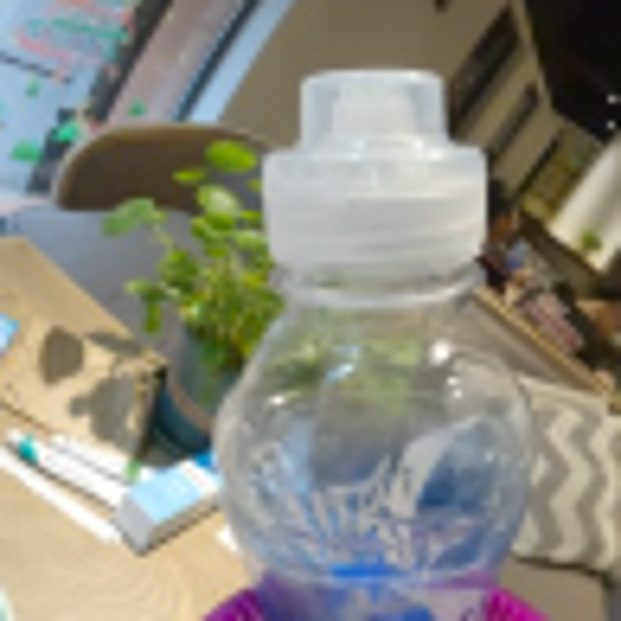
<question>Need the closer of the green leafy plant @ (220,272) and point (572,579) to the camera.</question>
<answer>the green leafy plant @ (220,272)</answer>
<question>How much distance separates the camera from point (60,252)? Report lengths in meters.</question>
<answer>about 1.079 meters</answer>
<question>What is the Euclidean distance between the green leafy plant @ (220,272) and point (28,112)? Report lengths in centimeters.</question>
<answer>about 116.1 centimeters</answer>
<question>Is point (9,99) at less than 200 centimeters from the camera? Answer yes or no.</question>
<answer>yes</answer>
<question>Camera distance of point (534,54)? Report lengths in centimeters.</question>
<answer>about 434.2 centimeters</answer>
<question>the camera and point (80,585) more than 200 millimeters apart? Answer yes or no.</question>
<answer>yes</answer>
